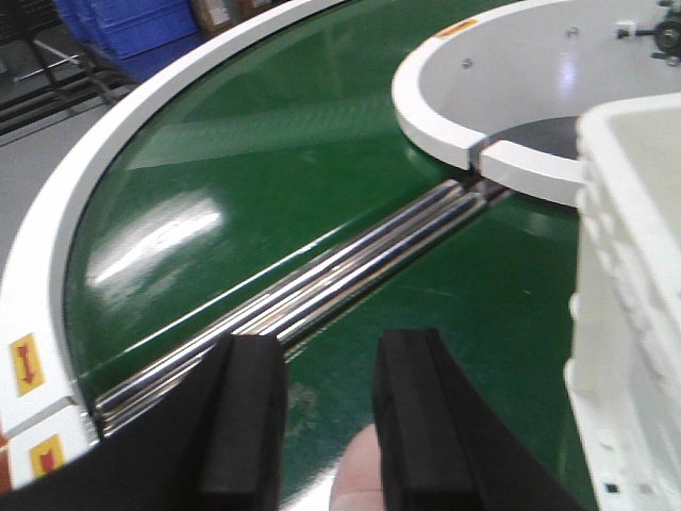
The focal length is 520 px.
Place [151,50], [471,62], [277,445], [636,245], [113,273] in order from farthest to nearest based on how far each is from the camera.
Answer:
[151,50] → [471,62] → [113,273] → [636,245] → [277,445]

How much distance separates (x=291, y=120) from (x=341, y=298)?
1.427 feet

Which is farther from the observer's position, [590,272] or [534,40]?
[534,40]

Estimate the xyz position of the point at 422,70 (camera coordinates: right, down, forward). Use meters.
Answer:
(0.158, -0.260, 0.843)

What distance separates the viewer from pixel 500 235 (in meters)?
0.558

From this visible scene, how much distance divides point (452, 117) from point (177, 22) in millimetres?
2203

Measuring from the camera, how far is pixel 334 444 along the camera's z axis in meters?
0.415

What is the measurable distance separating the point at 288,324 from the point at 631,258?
36.0 centimetres

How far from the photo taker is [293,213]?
2.215 feet

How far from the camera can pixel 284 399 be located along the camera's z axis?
111mm

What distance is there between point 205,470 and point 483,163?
1.930 ft

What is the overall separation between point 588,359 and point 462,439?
33.8 cm

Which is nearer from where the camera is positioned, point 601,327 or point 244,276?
point 601,327

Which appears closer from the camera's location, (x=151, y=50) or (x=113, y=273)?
(x=113, y=273)

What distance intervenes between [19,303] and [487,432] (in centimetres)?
60.1

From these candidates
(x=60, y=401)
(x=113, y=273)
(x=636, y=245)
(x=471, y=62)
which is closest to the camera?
(x=636, y=245)

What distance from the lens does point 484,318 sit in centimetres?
47.7

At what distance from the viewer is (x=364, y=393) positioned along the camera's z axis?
44.6 centimetres

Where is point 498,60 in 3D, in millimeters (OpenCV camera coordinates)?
(319, -317, 967)

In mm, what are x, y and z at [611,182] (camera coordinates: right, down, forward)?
(131, -23, 241)

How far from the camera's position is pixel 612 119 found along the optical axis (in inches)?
11.12

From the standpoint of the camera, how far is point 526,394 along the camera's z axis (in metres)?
0.411

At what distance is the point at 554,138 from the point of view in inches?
36.83
